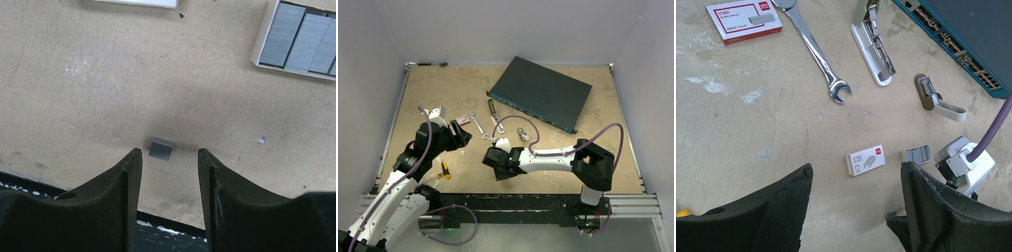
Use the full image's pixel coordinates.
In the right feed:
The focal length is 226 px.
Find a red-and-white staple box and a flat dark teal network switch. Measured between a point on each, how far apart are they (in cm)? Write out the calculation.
Red-and-white staple box: pixel (743, 21), depth: about 25.2 cm
Flat dark teal network switch: pixel (982, 31), depth: about 45.2 cm
Offset in the image plane: about 37.4 cm
Depth offset = 45.2 - 25.2 = 20.0 cm
Distance = sqrt(offset in the image plane^2 + depth offset^2) = sqrt(37.4^2 + 20.0^2) = 42.4 cm
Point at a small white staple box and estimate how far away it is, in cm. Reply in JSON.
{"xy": [865, 159], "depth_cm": 31.9}
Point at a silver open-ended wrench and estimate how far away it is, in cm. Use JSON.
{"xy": [814, 50], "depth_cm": 30.4}
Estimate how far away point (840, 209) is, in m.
0.313
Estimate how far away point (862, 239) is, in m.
0.327
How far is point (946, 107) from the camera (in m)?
0.392
